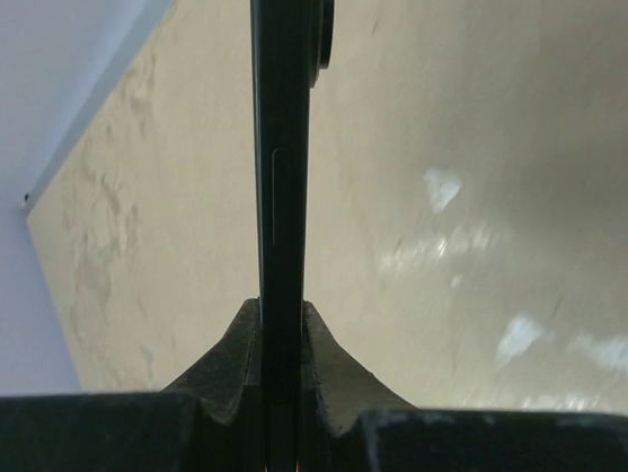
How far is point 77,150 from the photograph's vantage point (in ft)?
1.727

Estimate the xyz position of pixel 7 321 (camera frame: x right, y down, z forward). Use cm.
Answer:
(-52.0, 14.4, 79.0)

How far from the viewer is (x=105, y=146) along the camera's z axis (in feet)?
1.531

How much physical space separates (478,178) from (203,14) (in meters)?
0.208

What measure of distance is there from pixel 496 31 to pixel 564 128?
44 mm

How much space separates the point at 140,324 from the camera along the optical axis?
51.0 centimetres

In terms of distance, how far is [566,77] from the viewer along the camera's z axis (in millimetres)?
173

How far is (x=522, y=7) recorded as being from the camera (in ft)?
0.584

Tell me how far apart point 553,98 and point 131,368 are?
20.94 inches

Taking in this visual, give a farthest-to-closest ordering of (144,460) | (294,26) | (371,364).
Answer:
1. (371,364)
2. (294,26)
3. (144,460)

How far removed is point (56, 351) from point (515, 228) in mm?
851

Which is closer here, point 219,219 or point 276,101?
point 276,101

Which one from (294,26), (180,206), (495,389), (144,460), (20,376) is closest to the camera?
(144,460)

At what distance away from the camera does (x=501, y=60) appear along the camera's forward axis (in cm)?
18.7

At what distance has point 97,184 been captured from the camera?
0.503m

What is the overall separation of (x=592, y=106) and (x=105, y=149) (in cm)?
42.3

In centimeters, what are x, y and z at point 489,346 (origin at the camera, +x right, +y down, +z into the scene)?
(7.7, 4.8, 21.7)

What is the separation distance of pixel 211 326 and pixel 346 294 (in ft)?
0.541

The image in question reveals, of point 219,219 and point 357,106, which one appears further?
point 219,219

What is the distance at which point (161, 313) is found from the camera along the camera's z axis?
460 mm

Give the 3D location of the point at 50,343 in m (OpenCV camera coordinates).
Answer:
(-0.464, 0.189, 0.824)

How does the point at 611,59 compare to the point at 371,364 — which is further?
the point at 371,364

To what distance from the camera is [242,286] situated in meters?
0.347
